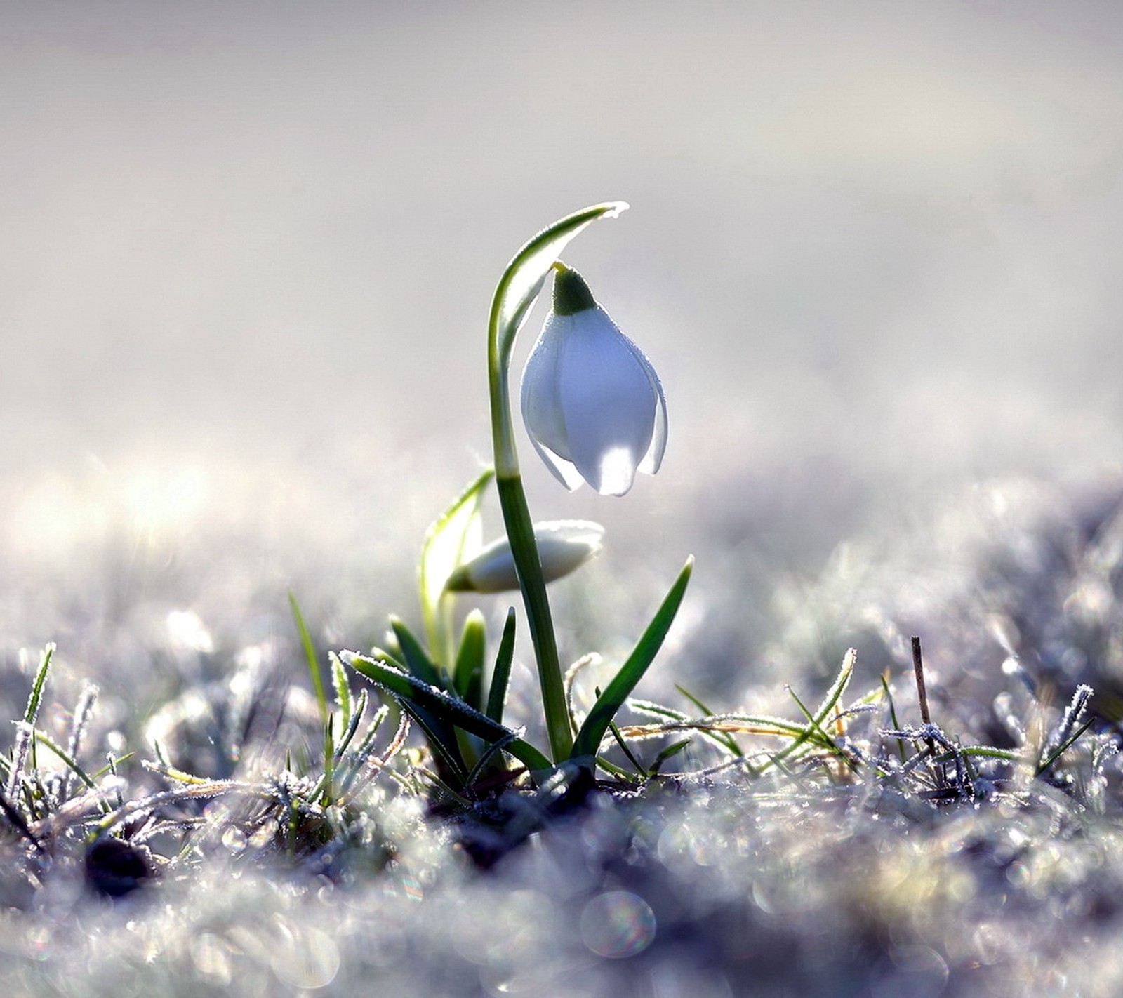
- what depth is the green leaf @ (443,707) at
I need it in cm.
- 18.5 cm
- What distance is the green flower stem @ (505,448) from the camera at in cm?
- 18.8 cm
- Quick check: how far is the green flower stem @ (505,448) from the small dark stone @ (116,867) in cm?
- 5.8 cm
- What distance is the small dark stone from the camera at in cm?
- 16.9 cm
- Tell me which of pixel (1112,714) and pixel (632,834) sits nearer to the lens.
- pixel (632,834)
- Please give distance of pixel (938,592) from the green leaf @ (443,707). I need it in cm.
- 7.3 cm
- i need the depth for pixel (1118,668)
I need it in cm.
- 19.8 cm
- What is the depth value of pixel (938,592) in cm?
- 22.4 cm
